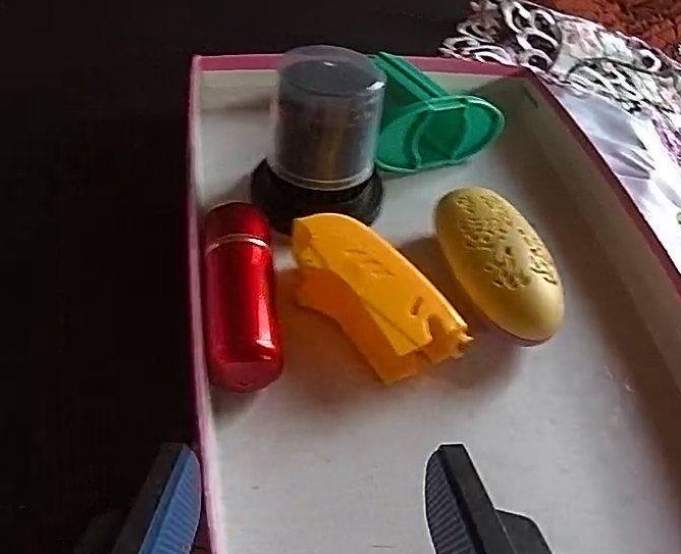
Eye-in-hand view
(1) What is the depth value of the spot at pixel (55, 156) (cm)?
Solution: Measured from the camera, the spot at pixel (55, 156) is 27.5cm away.
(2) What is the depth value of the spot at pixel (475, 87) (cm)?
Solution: Measured from the camera, the spot at pixel (475, 87) is 33.2cm away.
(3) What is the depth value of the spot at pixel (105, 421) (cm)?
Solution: Measured from the camera, the spot at pixel (105, 421) is 19.2cm away.
